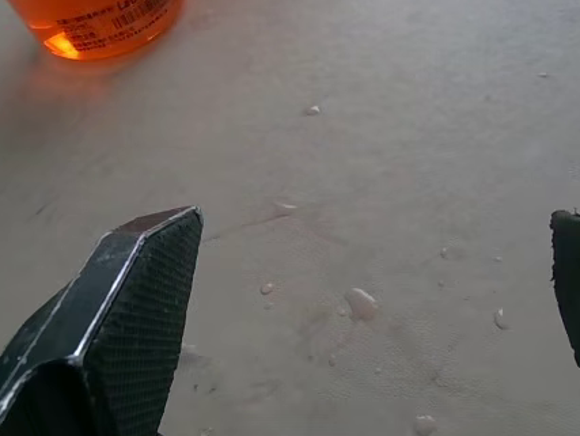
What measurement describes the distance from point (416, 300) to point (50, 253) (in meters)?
0.104

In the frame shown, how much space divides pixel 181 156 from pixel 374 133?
0.061m

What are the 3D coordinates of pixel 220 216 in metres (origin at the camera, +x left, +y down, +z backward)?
(0.020, 0.000, -0.158)

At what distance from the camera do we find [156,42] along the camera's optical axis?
209 millimetres

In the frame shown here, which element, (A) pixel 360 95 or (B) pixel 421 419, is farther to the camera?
(A) pixel 360 95

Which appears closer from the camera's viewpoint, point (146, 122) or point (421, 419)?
point (421, 419)

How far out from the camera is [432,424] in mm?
113

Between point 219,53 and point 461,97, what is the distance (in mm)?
89

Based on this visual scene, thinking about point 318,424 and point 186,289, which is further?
point 318,424

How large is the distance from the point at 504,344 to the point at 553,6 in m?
0.124

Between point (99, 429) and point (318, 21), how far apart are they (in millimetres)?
168

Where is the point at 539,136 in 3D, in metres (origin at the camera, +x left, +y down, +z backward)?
(-0.071, -0.023, -0.149)

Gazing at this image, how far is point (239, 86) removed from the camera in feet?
0.614

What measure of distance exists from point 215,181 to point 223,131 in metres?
0.021

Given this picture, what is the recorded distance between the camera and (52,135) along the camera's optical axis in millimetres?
190

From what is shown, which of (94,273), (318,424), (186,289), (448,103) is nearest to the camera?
(94,273)

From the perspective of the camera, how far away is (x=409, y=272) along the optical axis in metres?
0.135

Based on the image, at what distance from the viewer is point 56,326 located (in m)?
0.065

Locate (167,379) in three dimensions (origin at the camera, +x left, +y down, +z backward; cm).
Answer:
(1.9, 2.5, -8.5)

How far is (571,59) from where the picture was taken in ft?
0.536

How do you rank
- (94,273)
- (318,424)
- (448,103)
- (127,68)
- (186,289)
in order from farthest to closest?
(127,68), (448,103), (318,424), (186,289), (94,273)

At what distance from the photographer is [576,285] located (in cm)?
8.8

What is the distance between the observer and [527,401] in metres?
0.110
